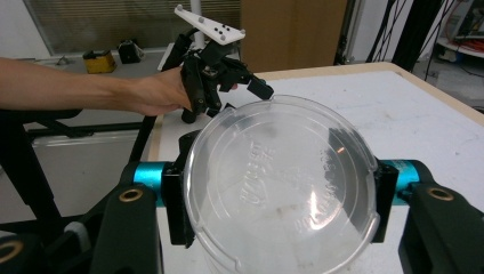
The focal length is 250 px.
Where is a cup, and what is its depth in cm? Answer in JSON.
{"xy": [282, 188], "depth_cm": 8.9}
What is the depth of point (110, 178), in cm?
117.6
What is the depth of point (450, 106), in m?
0.451
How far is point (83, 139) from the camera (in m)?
1.408
